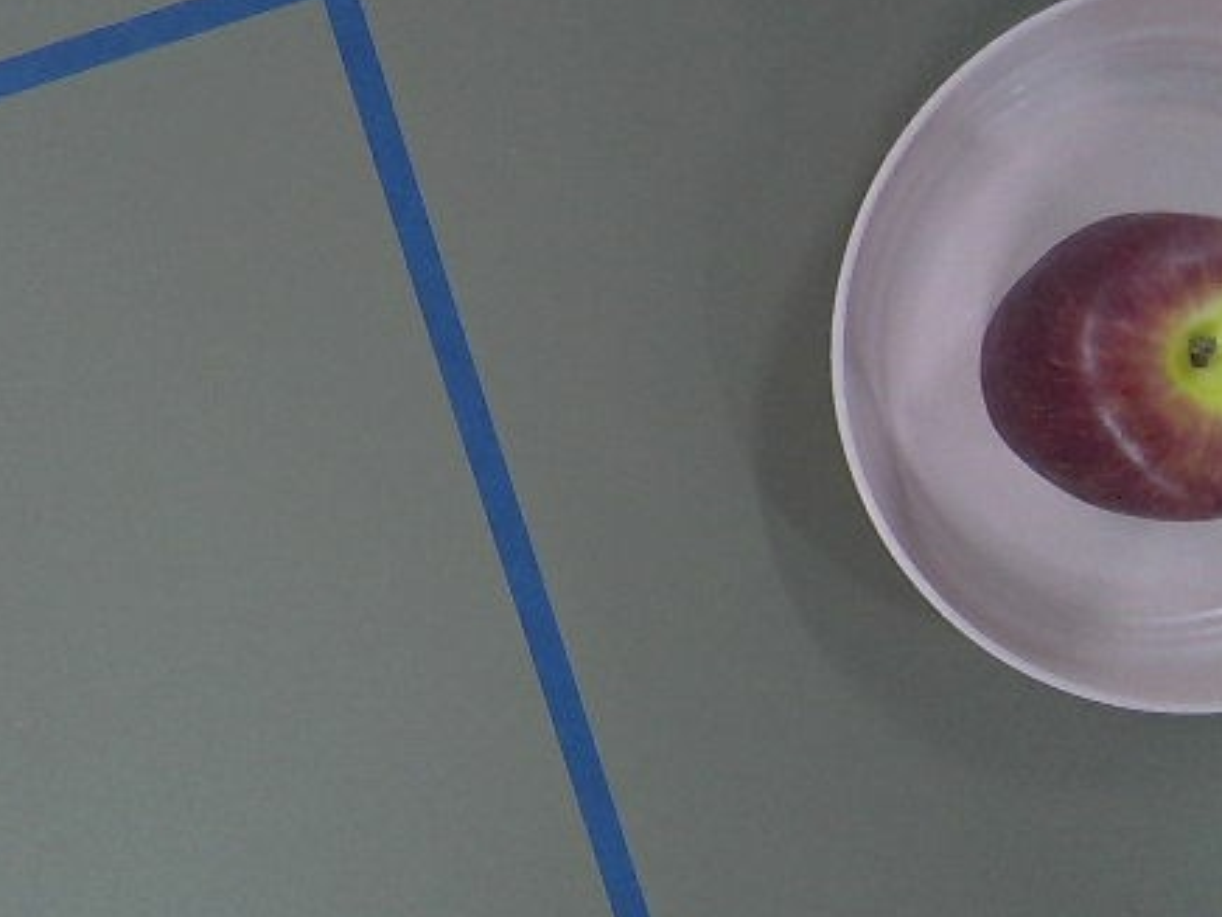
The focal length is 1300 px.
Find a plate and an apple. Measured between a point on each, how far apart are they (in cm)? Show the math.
Plate: pixel (920, 307), depth: about 36.5 cm
Apple: pixel (1161, 363), depth: about 30.4 cm
Gap across the image: about 3.8 cm
Depth gap = 36.5 - 30.4 = 6.1 cm
Distance = sqrt(gap across the image^2 + depth gap^2) = sqrt(3.8^2 + 6.1^2) = 7.2 cm
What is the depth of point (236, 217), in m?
0.38
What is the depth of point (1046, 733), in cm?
38.1
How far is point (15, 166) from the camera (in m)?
0.38
